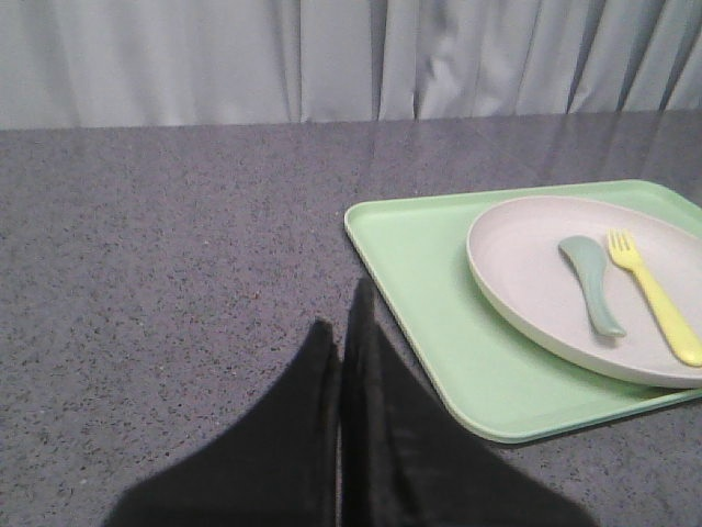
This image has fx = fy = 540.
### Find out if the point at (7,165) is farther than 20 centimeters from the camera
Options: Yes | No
Yes

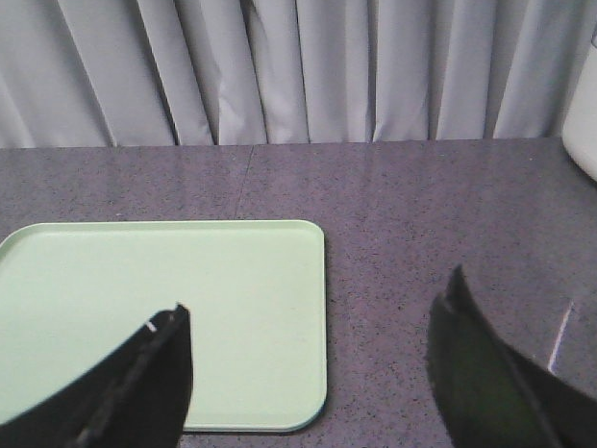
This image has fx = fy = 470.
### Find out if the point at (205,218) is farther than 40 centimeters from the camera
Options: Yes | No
Yes

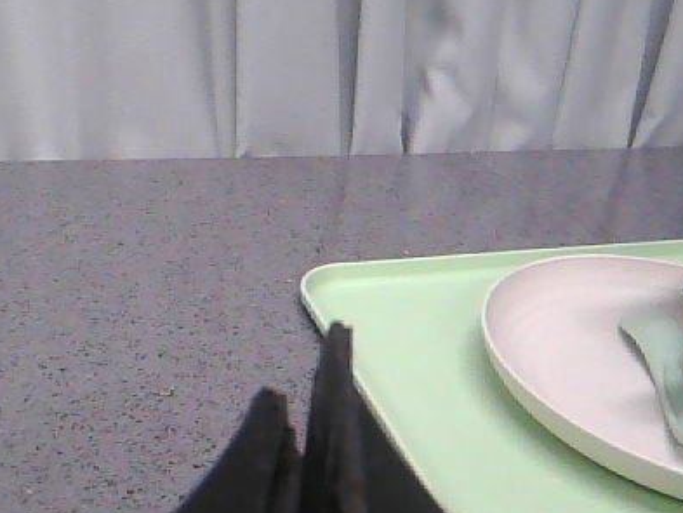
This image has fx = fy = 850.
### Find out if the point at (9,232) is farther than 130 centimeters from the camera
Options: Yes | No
No

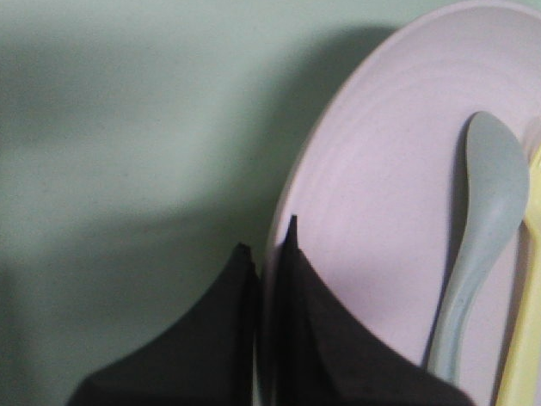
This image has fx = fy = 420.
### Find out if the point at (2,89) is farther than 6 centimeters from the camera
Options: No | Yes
Yes

